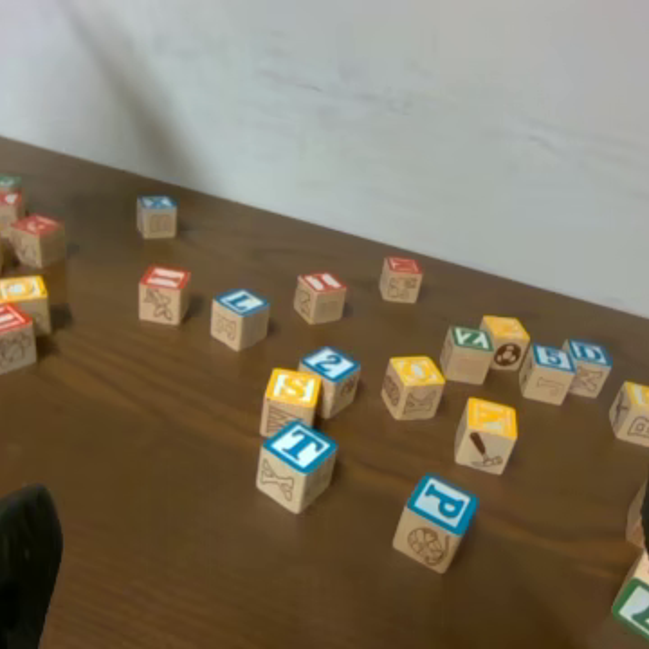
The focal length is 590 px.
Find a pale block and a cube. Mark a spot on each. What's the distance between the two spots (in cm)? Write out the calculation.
Pale block: at (644, 413), depth ≈ 40.3 cm
Cube: at (327, 363), depth ≈ 37.2 cm
Difference in the image plane ≈ 22.1 cm
Depth difference = 40.3 − 37.2 = 3.1 cm
Straight-line distance = √(difference in the image plane² + depth difference²) = √(22.1² + 3.1²) = 22.3 cm
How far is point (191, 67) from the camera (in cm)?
60.8
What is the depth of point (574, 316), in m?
0.568
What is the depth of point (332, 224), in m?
0.644
